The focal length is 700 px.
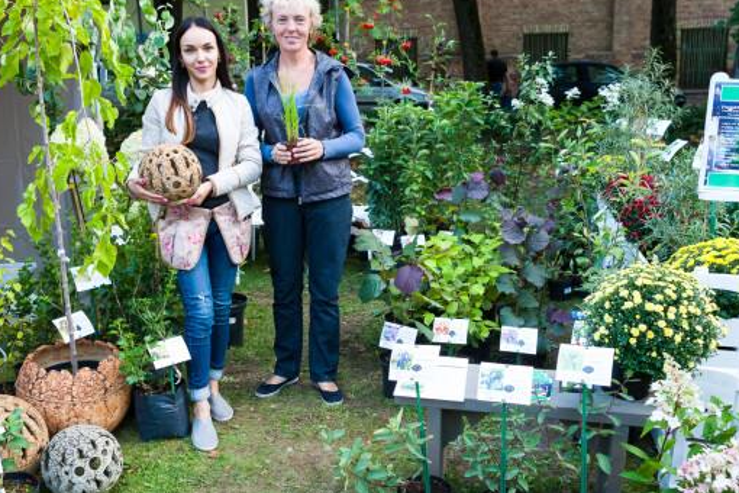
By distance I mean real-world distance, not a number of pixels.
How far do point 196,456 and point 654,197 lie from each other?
2.63m

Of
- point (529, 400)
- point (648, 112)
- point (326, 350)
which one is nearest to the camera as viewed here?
point (529, 400)

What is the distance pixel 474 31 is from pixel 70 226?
932cm

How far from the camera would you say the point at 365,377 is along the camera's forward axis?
3.57 metres

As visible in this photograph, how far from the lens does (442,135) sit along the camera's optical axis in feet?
14.5

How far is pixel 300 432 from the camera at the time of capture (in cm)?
306

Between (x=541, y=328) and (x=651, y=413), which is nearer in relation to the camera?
(x=651, y=413)

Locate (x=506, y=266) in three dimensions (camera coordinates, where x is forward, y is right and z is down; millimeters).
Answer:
(3472, 676, 96)

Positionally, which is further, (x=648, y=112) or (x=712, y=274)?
(x=648, y=112)

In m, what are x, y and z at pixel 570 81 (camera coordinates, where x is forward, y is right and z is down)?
(13.48, 3.85, -3.16)

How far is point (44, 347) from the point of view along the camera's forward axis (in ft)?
10.3

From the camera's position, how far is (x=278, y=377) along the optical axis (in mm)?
3375

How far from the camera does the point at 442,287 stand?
122 inches

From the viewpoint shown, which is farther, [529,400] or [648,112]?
[648,112]

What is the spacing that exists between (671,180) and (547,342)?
1.20m

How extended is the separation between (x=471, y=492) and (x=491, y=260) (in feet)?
3.52

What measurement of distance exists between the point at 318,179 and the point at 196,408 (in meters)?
1.12

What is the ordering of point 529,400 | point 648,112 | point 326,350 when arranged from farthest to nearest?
point 648,112 → point 326,350 → point 529,400

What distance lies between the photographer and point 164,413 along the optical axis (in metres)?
2.95

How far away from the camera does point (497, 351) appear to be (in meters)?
3.59

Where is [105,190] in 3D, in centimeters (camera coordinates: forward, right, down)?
(250, -96, -20)

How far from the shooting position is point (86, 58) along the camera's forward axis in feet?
8.61

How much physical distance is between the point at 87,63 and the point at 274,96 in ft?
2.48
